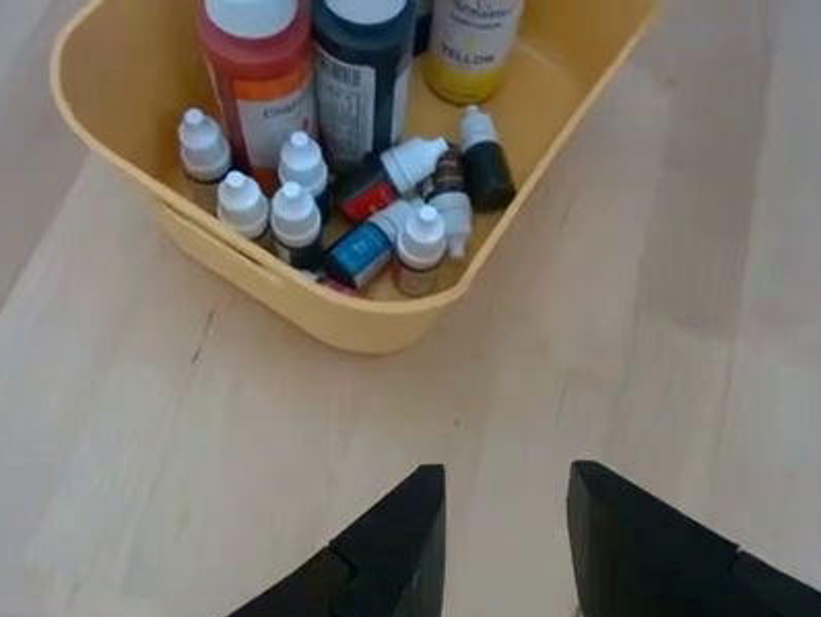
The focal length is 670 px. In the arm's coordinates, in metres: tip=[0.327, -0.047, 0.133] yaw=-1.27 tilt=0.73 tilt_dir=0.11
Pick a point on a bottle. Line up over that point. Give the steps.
Bottle: at (248, 79)
Where the gripper would land: (391, 570)
Offset right in the image ≈ -0.058 m
Offset up in the image ≈ 0.145 m
Image right, in the arm's axes = (cos(yaw), sin(yaw)) = (cos(-1.27), sin(-1.27)) = (0.296, -0.955)
Image up, in the arm's axes = (-sin(yaw), cos(yaw)) = (0.955, 0.296)
Move = offset right × image right + offset up × image up = -0.058 × (0.296, -0.955) + 0.145 × (0.955, 0.296) = (0.121, 0.098) m
Target = tip + move = (0.327, -0.047) + (0.121, 0.098) = (0.448, 0.051) m
Length of the move = √(0.121² + 0.098²) = 0.156 m
Lined up already (within 0.02 m)? 0.156 ≥ 0.02, so no
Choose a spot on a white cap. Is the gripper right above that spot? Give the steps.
White cap: at (244, 205)
Where the gripper would land: (391, 570)
Offset right in the image ≈ -0.058 m
Offset up in the image ≈ 0.116 m
Image right, in the arm's axes = (cos(yaw), sin(yaw)) = (cos(-1.27), sin(-1.27)) = (0.296, -0.955)
Image up, in the arm's axes = (-sin(yaw), cos(yaw)) = (0.955, 0.296)
Move = offset right × image right + offset up × image up = -0.058 × (0.296, -0.955) + 0.116 × (0.955, 0.296) = (0.094, 0.090) m
Target = tip + move = (0.327, -0.047) + (0.094, 0.090) = (0.421, 0.043) m
Length of the move = √(0.094² + 0.090²) = 0.130 m
Lined up (within 0.02 m)? 0.130 ≥ 0.02, so no
